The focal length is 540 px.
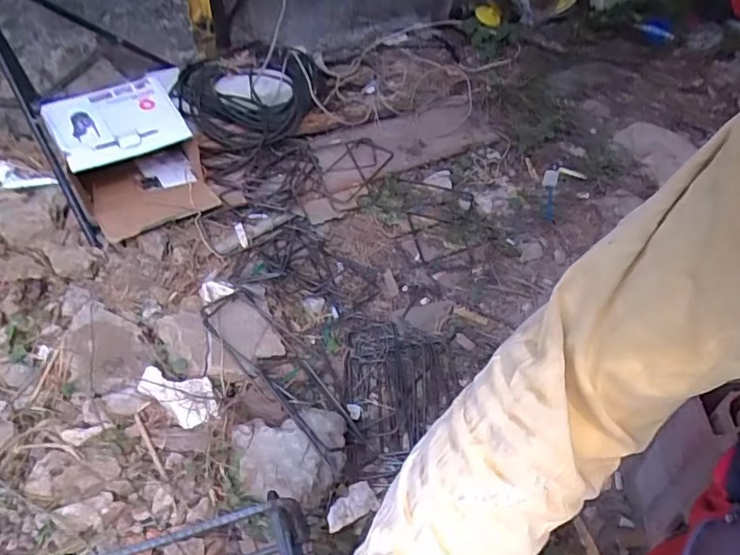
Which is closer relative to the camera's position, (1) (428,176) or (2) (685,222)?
(2) (685,222)

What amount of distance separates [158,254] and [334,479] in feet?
1.674

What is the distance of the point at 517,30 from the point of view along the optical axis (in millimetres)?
1664

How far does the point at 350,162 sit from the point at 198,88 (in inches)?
14.72

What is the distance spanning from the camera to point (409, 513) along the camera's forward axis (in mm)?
318

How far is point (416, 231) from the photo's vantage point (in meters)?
1.071

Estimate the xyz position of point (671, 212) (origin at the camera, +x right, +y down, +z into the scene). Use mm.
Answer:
(141, -31, 255)

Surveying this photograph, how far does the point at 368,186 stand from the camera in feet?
3.772

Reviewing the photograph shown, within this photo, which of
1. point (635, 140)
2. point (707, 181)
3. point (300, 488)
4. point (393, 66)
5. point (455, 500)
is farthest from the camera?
point (393, 66)

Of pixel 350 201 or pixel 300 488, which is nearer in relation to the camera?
pixel 300 488

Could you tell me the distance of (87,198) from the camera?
3.289 ft

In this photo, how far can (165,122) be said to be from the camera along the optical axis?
97.8 cm

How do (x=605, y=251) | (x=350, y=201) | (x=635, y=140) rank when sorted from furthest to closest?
(x=635, y=140), (x=350, y=201), (x=605, y=251)

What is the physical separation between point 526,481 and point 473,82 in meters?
1.314

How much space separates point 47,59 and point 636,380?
1.373 meters

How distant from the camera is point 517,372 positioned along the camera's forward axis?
285 millimetres

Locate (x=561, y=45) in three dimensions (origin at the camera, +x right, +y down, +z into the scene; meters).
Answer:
(0.587, -0.710, 1.665)

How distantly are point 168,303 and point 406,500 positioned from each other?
69.1 cm

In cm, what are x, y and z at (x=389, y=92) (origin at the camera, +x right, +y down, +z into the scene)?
(4.8, -45.9, 134.7)

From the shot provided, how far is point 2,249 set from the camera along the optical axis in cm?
97.2

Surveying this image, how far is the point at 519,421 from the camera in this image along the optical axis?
0.285 meters

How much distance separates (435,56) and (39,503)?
136.1cm

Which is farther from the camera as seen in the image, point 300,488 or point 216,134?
point 216,134
